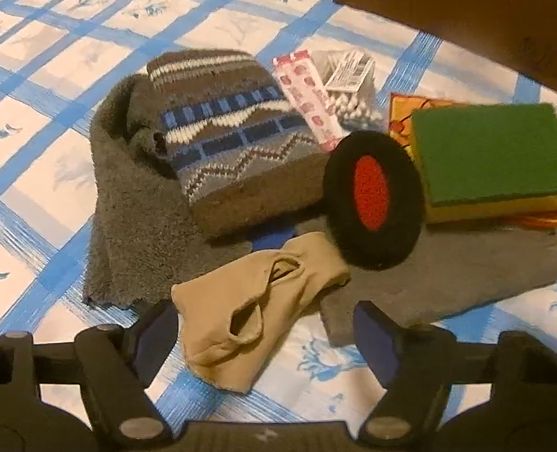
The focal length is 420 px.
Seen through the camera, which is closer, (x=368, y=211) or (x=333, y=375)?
(x=333, y=375)

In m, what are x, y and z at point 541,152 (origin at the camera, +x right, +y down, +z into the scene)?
(0.169, -0.045, 0.230)

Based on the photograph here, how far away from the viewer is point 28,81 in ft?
1.177

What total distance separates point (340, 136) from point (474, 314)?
150mm

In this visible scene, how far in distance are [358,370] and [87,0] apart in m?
0.526

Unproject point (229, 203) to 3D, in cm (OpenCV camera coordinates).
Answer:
(-2.9, -1.3, 24.4)

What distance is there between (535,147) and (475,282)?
96 mm

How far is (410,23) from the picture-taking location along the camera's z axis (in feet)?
1.299

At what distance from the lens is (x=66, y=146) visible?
308mm

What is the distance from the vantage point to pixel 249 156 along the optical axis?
0.823 ft

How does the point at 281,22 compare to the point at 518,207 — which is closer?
the point at 518,207

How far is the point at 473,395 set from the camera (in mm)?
202

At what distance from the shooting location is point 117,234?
0.750 ft

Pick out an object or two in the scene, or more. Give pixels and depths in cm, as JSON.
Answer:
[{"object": "fuzzy grey towel", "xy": [131, 208], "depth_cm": 23.7}]

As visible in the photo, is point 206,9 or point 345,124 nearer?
point 345,124

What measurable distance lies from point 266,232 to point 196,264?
4.7 cm

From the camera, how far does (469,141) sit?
0.788 feet

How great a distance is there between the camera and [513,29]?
1.089 ft
